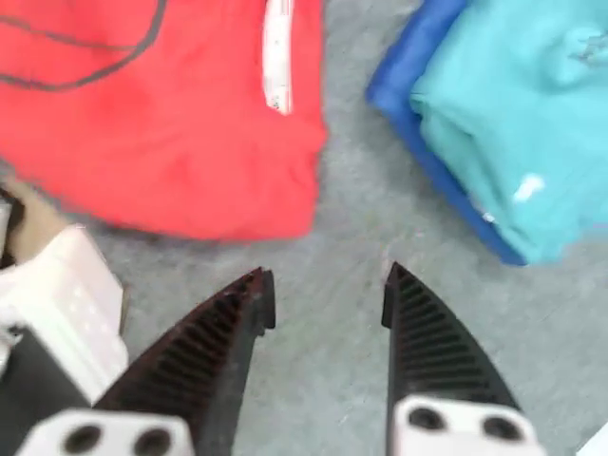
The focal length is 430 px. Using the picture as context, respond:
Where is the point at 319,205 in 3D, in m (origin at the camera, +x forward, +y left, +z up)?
(0.251, -0.012, 0.010)

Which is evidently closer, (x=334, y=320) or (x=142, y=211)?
(x=142, y=211)

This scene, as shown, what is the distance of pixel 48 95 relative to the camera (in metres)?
0.191

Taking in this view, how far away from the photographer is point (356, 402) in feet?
1.033

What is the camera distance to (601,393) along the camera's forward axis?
41.6 cm

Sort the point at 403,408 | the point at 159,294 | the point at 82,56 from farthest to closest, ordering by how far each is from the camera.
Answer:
the point at 159,294
the point at 82,56
the point at 403,408

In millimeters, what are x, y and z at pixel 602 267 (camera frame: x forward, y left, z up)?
(354, -249, -36)

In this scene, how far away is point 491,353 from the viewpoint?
0.345m

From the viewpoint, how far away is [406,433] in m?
0.072

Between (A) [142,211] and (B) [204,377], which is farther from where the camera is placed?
(A) [142,211]

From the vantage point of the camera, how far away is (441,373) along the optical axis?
88 mm

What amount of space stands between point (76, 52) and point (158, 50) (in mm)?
34

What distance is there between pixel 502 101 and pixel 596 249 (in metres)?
0.200

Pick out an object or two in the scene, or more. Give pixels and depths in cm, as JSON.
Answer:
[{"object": "white neck label", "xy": [276, 56], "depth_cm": 21.5}]

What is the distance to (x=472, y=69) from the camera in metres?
0.206

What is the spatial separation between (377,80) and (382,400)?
0.759 ft

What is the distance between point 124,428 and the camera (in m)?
0.073

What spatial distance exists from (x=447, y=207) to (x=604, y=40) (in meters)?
0.128
